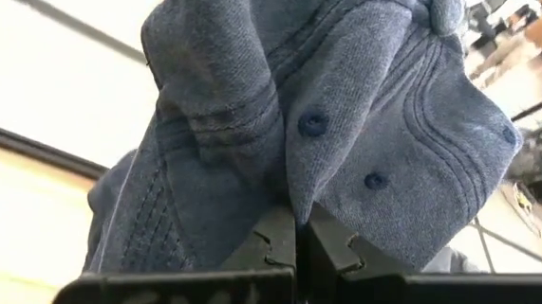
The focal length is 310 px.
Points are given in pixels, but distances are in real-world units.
What distance separates the spot at pixel 143,196 from the spot at pixel 307,39? A rough figure will do. Tell me briefly.
Best guess: 79 mm.
Say the depth of the spot at pixel 307,39. A rough figure will do. Answer in a sentence.
The depth is 104 mm.
Tell me: the spot at pixel 248,70 or the spot at pixel 442,125, which is nearer the camera? Answer in a sentence.
The spot at pixel 248,70 is the nearer one.
For this image, is the camera closer to the spot at pixel 16,228 or not, when compared with the spot at pixel 262,205?
Nope
If I drew a straight line from the spot at pixel 262,205 to the spot at pixel 248,70, how long would it be? A rough figure will do. Tell me briefly.
Estimated: 45 mm.
At what distance from the camera does the spot at pixel 143,196 appear? A rough figure will do. Tell me briefly.
Looks like 108 mm.
